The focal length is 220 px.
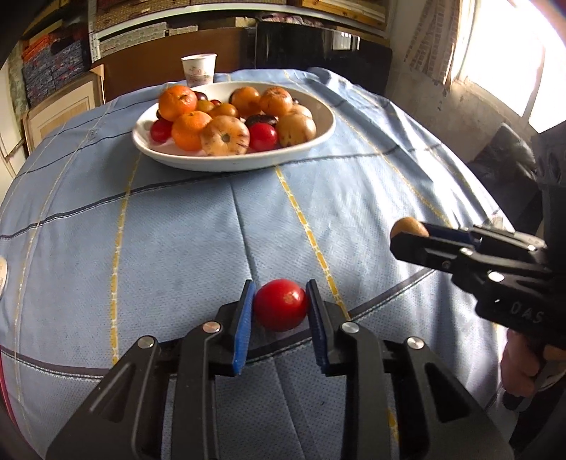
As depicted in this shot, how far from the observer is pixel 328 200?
198 mm

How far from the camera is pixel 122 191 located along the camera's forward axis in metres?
0.179

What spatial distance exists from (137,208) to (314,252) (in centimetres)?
16.1

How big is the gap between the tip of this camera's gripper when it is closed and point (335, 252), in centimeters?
5.8

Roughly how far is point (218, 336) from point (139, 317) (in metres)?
0.083

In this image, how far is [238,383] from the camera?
102mm

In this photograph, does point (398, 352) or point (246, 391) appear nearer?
point (398, 352)

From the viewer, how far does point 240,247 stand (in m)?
0.157

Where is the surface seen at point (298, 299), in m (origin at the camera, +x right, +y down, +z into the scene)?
(0.009, 0.033, 0.106)

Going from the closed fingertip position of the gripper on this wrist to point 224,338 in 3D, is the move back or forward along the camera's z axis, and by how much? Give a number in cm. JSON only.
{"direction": "back", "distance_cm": 5.5}

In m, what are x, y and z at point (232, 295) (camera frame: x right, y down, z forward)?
(-0.030, 0.041, 0.135)

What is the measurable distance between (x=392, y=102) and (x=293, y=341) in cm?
176.0

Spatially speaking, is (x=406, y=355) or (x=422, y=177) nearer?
(x=406, y=355)

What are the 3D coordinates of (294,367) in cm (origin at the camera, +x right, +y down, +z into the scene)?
(0.9, 7.9, 11.1)

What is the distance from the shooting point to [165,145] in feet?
0.709

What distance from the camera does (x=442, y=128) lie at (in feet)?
3.318

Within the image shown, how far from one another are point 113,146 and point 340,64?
1.380 meters

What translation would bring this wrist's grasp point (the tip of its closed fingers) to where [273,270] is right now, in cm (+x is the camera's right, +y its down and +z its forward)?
(-0.4, -0.9, 1.9)

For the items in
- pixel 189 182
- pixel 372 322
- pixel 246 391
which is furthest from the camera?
pixel 189 182

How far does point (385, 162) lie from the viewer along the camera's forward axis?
0.257 meters

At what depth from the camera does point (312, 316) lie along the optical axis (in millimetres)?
95

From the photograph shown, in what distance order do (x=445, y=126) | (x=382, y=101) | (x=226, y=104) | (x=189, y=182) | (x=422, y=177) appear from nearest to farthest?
1. (x=189, y=182)
2. (x=226, y=104)
3. (x=422, y=177)
4. (x=382, y=101)
5. (x=445, y=126)

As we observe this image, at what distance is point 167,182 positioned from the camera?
0.191m

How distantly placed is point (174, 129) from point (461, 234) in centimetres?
26.9

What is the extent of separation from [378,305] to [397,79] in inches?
67.30

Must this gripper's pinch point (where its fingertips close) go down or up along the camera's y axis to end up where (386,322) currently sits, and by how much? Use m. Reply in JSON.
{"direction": "down", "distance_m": 0.028}
